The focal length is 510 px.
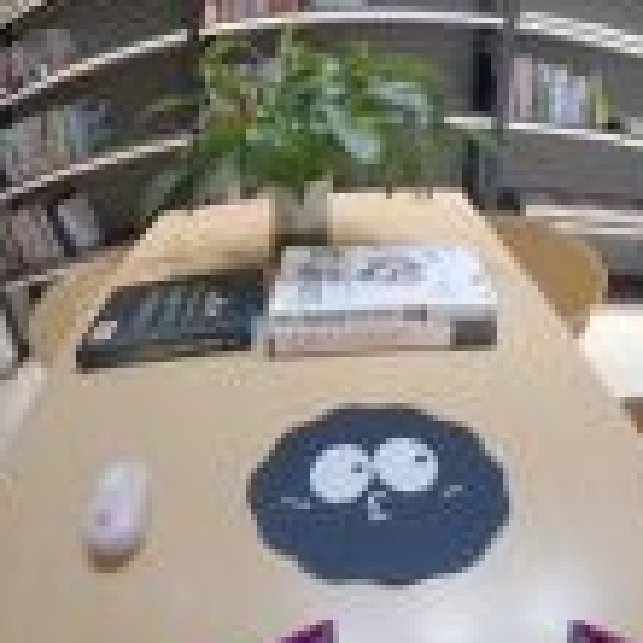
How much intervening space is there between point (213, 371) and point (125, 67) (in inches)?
76.87

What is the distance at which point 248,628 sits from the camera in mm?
312

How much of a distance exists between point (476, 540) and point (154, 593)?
258mm

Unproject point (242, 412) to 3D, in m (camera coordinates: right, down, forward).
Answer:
(-0.083, 0.089, 0.520)

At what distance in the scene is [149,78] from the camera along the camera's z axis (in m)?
1.946

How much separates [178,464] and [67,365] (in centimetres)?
30.0

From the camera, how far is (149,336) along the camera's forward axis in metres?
0.618

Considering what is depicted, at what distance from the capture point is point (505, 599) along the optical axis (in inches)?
12.06

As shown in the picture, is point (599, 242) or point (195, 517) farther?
point (599, 242)

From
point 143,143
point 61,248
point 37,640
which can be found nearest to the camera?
point 37,640

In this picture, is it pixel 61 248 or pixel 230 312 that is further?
pixel 61 248

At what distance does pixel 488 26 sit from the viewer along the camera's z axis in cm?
176.7

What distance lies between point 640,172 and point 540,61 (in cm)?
78.7

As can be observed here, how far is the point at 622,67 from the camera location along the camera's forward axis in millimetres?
1813

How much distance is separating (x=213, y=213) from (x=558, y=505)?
965 millimetres

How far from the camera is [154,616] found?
0.324m

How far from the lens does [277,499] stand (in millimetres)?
411

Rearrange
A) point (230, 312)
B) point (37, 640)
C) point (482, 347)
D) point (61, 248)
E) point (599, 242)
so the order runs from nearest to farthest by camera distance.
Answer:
point (37, 640) < point (482, 347) < point (230, 312) < point (61, 248) < point (599, 242)

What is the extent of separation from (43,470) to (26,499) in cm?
4.2

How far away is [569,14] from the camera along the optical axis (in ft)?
5.659

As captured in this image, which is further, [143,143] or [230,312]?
[143,143]

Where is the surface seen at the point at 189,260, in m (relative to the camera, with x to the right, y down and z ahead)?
(-0.239, -0.117, 0.900)

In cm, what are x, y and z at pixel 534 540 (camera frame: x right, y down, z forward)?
(16.3, 16.9, 34.7)
